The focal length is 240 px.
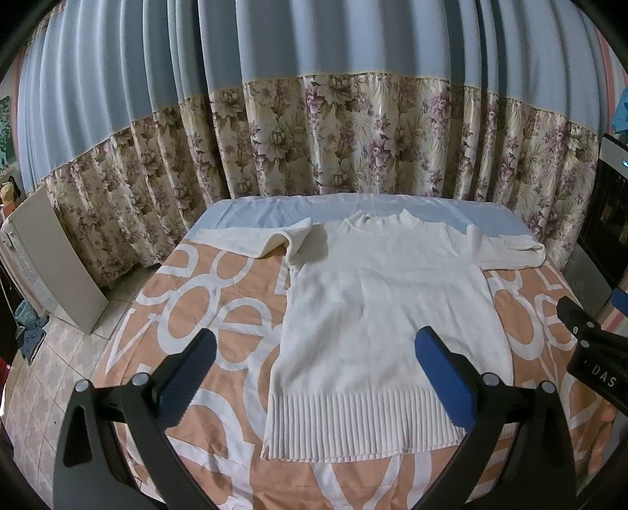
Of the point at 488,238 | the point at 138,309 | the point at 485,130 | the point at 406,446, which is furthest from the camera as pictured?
the point at 485,130

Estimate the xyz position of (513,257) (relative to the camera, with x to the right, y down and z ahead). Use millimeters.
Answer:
(481, -1, 437)

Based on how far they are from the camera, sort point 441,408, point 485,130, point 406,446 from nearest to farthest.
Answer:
point 406,446 < point 441,408 < point 485,130

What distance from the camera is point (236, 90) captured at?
0.718m

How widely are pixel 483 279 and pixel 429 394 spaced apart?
26.1 centimetres

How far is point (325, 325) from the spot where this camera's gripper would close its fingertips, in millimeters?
233

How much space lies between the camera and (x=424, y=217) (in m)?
0.596

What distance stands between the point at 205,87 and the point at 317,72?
0.425 m

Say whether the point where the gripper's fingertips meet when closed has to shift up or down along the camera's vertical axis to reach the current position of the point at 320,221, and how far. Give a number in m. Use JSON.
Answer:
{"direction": "up", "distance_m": 0.130}

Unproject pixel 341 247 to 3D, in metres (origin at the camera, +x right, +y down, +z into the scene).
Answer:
(0.059, -0.023, 0.518)

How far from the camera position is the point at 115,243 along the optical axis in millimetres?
1225

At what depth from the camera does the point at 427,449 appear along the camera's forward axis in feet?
0.630

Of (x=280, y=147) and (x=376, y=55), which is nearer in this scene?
(x=376, y=55)

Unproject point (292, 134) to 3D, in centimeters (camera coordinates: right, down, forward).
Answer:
(-8.6, -48.3, 85.6)

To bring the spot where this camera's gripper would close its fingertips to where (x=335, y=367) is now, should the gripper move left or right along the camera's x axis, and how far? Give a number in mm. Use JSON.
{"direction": "right", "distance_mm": 29}

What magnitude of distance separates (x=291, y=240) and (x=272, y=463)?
1.210 feet

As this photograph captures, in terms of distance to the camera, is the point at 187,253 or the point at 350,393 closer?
the point at 350,393

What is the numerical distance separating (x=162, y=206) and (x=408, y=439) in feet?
4.135

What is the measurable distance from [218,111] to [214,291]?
27.10 inches

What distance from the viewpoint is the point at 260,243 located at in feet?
1.823

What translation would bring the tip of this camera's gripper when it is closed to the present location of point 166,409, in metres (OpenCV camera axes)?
(-0.050, 0.016, -0.072)

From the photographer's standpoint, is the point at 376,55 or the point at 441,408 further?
the point at 376,55

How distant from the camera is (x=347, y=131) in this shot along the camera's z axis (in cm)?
82.1

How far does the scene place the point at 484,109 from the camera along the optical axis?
1.904 ft

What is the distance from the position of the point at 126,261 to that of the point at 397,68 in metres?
1.895

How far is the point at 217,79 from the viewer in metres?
0.642

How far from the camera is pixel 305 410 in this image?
0.841 feet
